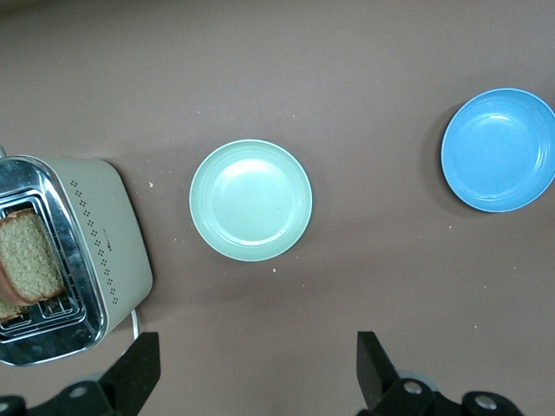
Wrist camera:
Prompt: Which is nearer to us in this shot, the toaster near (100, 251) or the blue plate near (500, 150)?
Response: The toaster is closer.

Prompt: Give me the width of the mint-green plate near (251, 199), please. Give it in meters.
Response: Looks like 0.200 meters.

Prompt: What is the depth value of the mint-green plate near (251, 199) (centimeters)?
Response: I'd say 56.3 centimeters.

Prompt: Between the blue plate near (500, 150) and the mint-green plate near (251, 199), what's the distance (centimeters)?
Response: Just about 42.1 centimeters.

